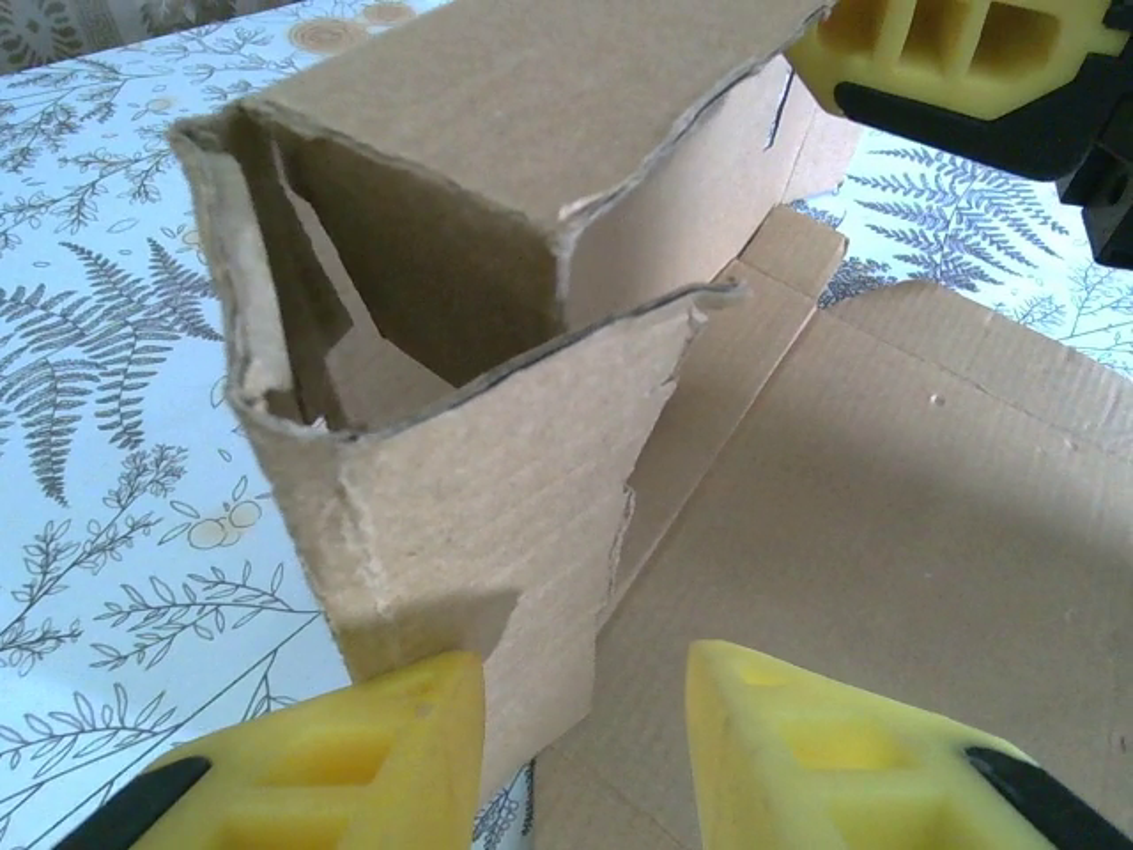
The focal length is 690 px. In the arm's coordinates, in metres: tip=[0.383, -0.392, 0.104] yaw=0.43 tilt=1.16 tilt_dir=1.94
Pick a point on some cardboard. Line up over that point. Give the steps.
Cardboard: pixel (466, 314)
Where the gripper would land: (545, 807)
Gap right in the picture ≈ -0.017 m
Gap up in the picture ≈ 0.020 m
Picture right, in the arm's axes = (cos(yaw), sin(yaw)) = (cos(0.43), sin(0.43)) = (0.909, 0.417)
Picture up, in the arm's axes = (-sin(yaw), cos(yaw)) = (-0.417, 0.909)
Move = gap right × picture right + gap up × picture up = -0.017 × (0.909, 0.417) + 0.020 × (-0.417, 0.909) = (-0.024, 0.011) m
Goal = tip + move = (0.383, -0.392) + (-0.024, 0.011) = (0.359, -0.381) m
Length of the move = √((-0.024)² + 0.011²) = 0.026 m
Lined up before moving (within 0.02 m)? 0.026 ≥ 0.02, so no
